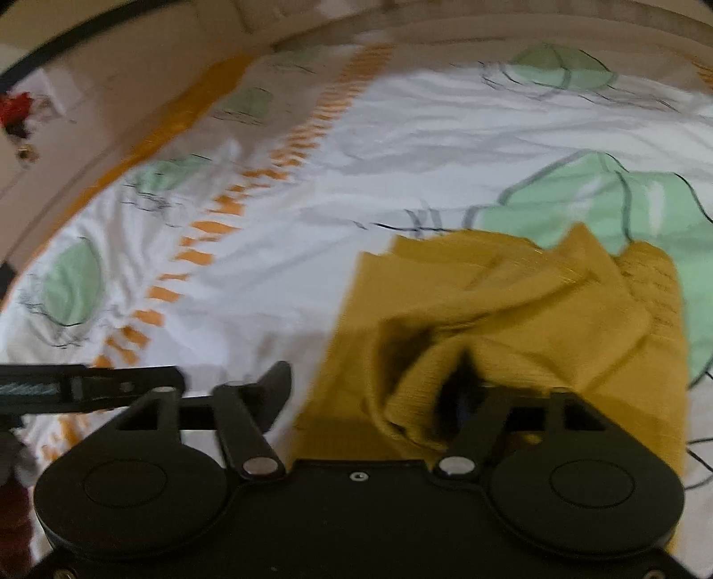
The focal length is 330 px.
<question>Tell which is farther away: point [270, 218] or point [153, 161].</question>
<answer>point [153, 161]</answer>
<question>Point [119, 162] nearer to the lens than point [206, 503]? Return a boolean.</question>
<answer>False</answer>
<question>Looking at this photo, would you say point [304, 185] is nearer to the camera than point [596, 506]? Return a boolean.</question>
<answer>False</answer>
